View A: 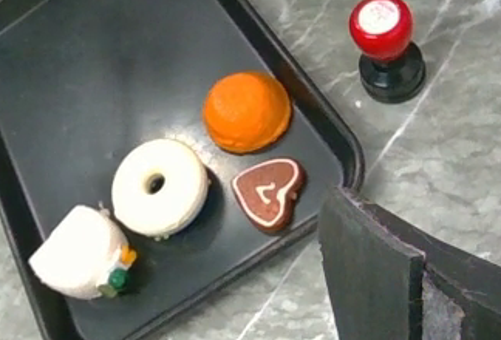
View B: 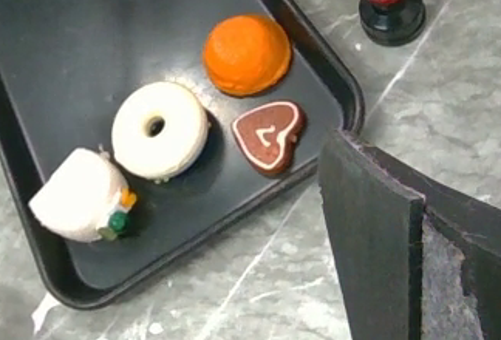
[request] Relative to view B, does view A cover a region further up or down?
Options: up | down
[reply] up
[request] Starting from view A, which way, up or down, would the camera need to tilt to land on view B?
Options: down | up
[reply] down
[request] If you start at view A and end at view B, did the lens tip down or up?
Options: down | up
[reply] down
